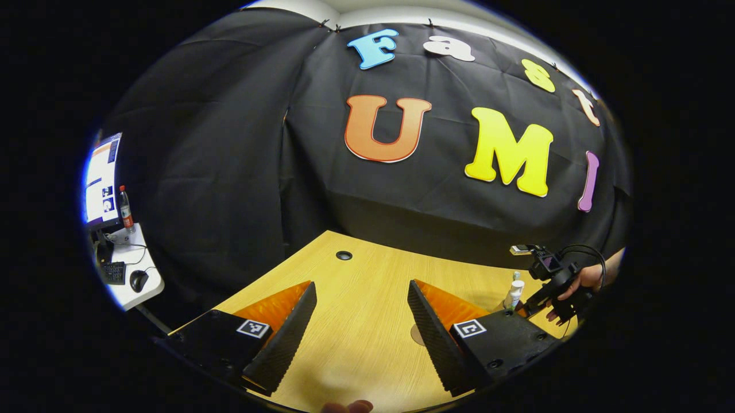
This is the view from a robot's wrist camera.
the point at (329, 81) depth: 55.0cm
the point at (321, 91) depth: 56.0cm
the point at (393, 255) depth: 62.3cm
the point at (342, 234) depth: 70.7cm
